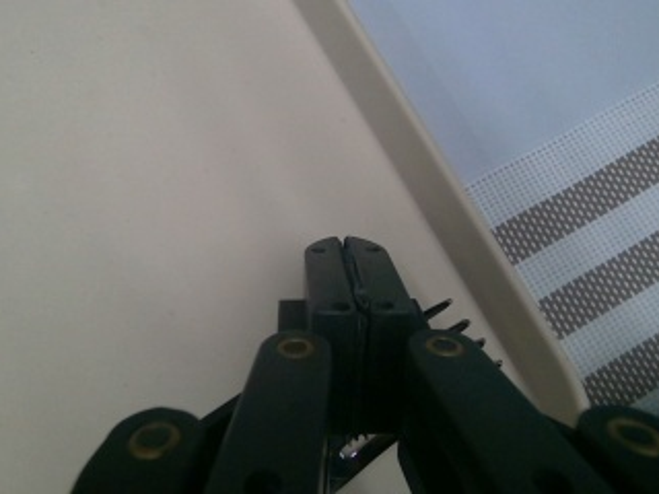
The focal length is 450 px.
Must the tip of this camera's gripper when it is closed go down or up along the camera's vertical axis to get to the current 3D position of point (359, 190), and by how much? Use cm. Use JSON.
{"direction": "up", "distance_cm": 2.2}

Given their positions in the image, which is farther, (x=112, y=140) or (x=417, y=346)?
(x=112, y=140)

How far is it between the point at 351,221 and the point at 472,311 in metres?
0.04

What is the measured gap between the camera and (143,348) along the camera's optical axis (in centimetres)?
11.1

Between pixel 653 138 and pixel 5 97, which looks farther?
pixel 653 138

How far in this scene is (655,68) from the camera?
144 millimetres

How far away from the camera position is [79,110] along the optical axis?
12.0 centimetres

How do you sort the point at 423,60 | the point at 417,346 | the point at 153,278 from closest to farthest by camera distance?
the point at 417,346, the point at 153,278, the point at 423,60

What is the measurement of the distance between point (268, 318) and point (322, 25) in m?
0.08

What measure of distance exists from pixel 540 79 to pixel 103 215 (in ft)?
0.44

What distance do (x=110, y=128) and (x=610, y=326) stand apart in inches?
5.83

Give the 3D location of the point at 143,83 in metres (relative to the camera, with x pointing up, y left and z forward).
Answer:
(0.046, 0.053, 0.124)

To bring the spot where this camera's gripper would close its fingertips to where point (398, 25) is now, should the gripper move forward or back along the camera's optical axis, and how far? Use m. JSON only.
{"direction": "forward", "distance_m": 0.025}

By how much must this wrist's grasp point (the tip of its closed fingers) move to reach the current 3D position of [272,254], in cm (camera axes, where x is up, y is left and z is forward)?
(0.5, 1.7, 0.6)

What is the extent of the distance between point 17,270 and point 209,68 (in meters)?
0.07

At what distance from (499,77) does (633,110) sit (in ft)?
0.14

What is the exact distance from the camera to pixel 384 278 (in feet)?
0.27

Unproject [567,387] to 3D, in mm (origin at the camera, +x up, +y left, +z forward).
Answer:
(-29, -48, 94)

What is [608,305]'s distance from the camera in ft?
0.42

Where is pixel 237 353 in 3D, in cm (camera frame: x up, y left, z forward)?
(-2.7, 2.4, 11.3)

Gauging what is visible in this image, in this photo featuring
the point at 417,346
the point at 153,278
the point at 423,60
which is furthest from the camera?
the point at 423,60

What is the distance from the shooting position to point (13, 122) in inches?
4.64

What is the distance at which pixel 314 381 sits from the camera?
61 millimetres

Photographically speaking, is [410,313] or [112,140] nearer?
[410,313]

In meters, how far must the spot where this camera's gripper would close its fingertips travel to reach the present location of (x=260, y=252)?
0.02

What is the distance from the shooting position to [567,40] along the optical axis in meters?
0.14

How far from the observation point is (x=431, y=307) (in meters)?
0.12
